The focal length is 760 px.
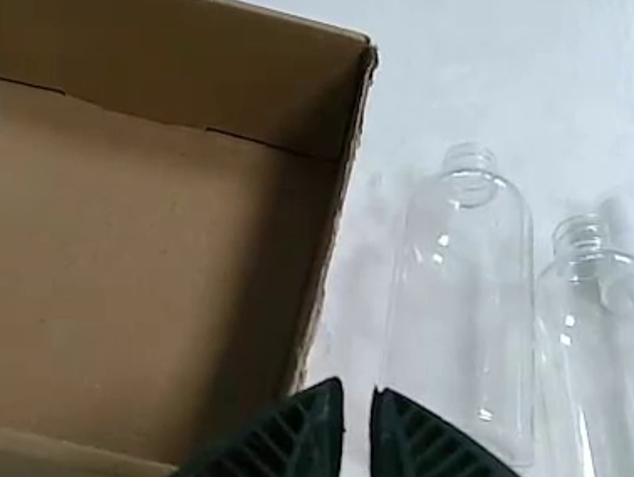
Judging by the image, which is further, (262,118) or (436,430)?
(262,118)

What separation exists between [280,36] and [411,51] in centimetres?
10.5

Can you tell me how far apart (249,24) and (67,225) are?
8.2 cm

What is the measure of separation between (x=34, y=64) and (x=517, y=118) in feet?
0.586

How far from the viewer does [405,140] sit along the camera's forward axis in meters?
0.290

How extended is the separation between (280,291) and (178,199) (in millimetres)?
48

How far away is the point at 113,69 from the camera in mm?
259

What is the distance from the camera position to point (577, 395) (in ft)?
0.741

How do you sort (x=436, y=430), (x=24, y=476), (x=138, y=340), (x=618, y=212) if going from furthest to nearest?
(x=618, y=212) > (x=138, y=340) > (x=24, y=476) > (x=436, y=430)

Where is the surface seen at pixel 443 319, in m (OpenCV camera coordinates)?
(0.040, 0.026, 0.238)

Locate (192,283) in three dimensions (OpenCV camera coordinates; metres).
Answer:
(-0.037, 0.013, 0.231)

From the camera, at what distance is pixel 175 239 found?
241 millimetres

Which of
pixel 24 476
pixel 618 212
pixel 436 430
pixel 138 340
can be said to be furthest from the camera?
pixel 618 212

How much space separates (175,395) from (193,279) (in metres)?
0.039

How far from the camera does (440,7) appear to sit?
13.65 inches

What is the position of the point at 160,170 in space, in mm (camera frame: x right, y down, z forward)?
(-52, -22, 259)

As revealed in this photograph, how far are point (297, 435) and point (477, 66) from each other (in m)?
0.239

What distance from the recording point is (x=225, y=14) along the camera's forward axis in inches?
9.21

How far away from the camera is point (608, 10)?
0.360 meters

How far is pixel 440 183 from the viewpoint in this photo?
0.277m

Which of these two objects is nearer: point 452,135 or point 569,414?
point 569,414

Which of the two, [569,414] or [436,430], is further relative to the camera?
[569,414]

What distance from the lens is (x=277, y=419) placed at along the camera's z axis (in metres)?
0.122
